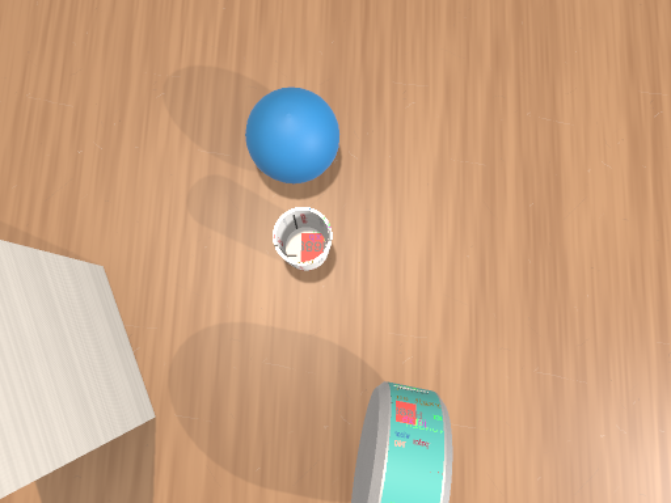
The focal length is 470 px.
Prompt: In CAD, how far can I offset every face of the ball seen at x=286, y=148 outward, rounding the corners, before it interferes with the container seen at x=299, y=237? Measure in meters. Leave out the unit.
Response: 0.020

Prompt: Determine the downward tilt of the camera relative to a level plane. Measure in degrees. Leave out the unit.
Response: 81

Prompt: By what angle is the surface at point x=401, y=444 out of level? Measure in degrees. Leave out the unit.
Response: 30

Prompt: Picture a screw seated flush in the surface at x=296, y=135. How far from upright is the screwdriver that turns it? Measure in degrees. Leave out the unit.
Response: 23

